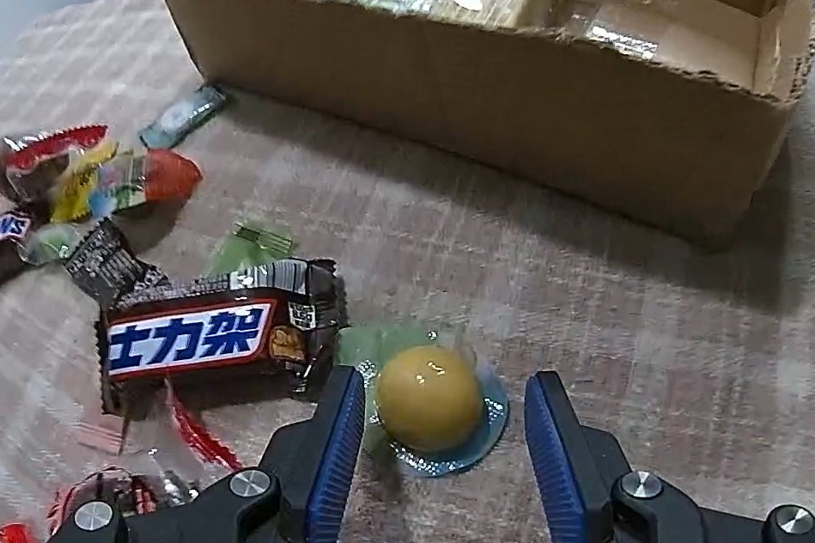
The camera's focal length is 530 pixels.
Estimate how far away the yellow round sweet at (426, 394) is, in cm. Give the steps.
Physical size ≈ 2.7 cm
Edges: (411, 348), (445, 450)
Size in the image = √((445 − 411)² + (450 − 348)²) = 108 px
Distance = focal length × physical size / size in the image = 530 × 2.7 / 108 = 13.2 cm
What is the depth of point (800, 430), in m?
0.117
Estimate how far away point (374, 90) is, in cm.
17.9
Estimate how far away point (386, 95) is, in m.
0.177
